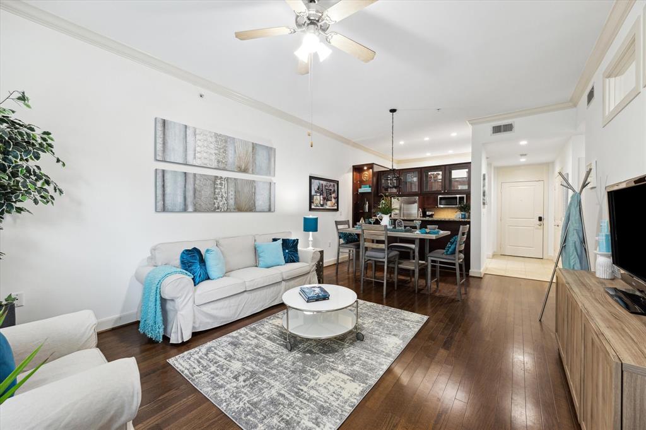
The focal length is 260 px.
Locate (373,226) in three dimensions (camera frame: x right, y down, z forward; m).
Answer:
(0.75, 0.17, 3.96)

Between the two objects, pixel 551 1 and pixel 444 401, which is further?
pixel 551 1

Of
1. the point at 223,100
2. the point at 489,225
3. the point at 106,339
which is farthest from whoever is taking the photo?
the point at 489,225

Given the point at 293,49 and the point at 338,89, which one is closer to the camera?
the point at 293,49

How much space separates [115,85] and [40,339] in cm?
253

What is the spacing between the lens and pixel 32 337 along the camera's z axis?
54.6 inches

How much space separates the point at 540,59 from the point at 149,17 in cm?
405

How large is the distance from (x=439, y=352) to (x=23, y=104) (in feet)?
13.8

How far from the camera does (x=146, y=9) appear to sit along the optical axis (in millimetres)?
2281

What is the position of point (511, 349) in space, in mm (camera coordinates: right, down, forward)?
(1710, 1223, 2391)

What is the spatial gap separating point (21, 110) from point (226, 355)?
2760 mm

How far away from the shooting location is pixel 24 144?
181cm

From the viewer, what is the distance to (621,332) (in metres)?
1.15

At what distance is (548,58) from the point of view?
295 centimetres

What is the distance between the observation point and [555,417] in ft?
5.30

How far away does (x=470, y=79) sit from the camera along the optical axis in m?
3.41

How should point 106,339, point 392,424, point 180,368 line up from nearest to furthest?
point 392,424 < point 180,368 < point 106,339

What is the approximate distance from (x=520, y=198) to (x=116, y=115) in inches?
340

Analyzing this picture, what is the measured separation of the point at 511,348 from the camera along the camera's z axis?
2.41 m

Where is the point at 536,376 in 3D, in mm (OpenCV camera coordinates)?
(1633, 1238, 2014)

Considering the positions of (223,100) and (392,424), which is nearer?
(392,424)

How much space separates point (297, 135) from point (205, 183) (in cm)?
212

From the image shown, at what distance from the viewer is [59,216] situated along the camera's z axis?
95.4 inches
